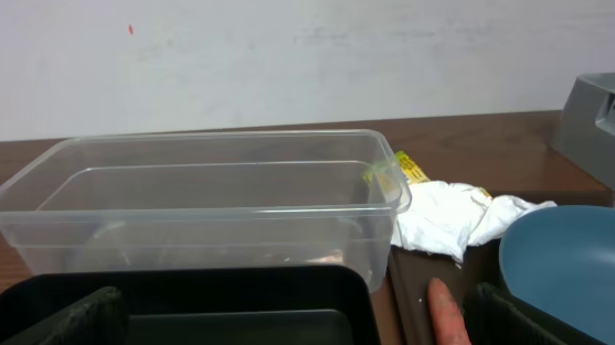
(1) The black tray at 239,321 — how much sideways and how much up or down to line up?
Options: right 1.7 in and down 6.0 in | left 1.7 in and down 6.0 in | right 1.7 in and up 6.0 in | left 1.7 in and up 6.0 in
Solution: left 1.7 in and down 6.0 in
(2) State the distance between the gripper fingertips and the blue plate at 572,247.
Options: 7.8 in | 12.9 in
Solution: 12.9 in
(3) How far should the hand move laterally to line up with the white tissue at 454,219?
Options: right 5.8 in | left 5.8 in
Solution: right 5.8 in
(4) Along the approach vector, what's the offset from the TCP to the black tray at 239,321?
Options: 8.8 in | 5.1 in
Solution: 5.1 in
(5) How much more forward travel do the fingers need to be level with the white tissue at 454,219?
Options: 8.3 in | 14.8 in | 47.8 in | 26.7 in
Solution: 8.3 in
